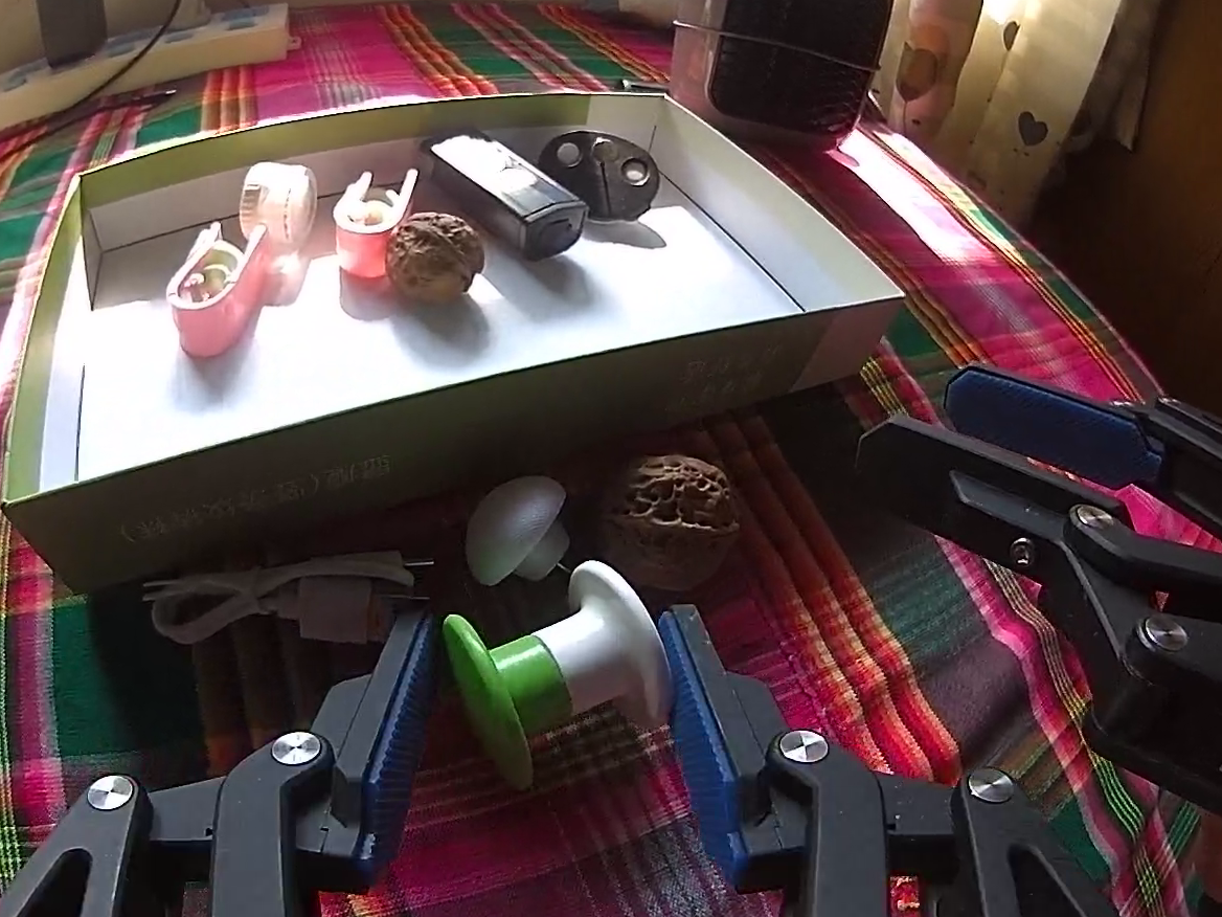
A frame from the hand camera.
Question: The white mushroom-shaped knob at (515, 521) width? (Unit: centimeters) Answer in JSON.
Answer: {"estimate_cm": 2.0}

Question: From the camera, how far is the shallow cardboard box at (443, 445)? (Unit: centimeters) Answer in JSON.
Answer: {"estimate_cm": 13.3}

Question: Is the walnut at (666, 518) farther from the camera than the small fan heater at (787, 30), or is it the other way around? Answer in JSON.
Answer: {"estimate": "small fan heater"}

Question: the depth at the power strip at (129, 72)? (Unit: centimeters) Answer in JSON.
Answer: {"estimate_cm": 28.8}

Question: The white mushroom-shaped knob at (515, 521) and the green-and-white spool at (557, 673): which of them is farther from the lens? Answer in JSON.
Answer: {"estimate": "white mushroom-shaped knob"}

